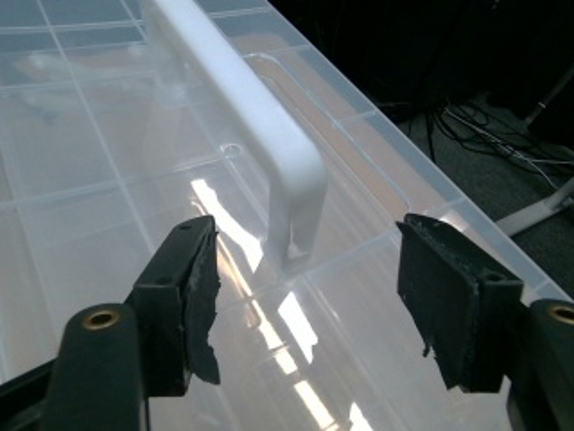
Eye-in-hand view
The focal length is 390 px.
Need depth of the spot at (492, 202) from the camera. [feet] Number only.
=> 4.9
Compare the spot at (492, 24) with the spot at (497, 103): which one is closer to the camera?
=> spot at (492, 24)
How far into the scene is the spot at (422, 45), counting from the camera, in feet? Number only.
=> 4.6
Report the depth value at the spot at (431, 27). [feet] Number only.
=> 4.4
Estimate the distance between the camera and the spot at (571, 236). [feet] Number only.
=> 4.8
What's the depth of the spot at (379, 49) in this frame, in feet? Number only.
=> 5.1
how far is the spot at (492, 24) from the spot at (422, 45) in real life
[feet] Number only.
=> 0.9
